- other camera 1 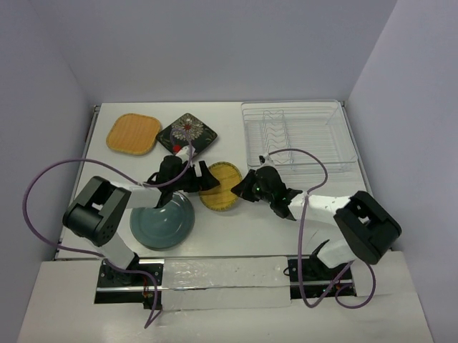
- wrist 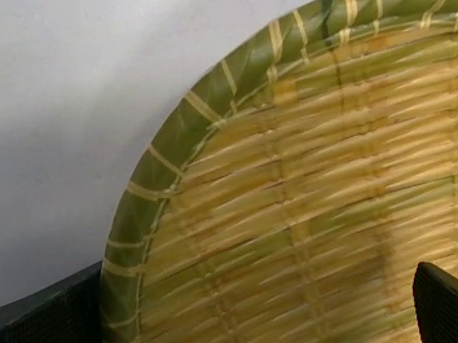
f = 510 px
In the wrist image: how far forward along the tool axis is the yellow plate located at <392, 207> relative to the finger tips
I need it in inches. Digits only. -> 0.4
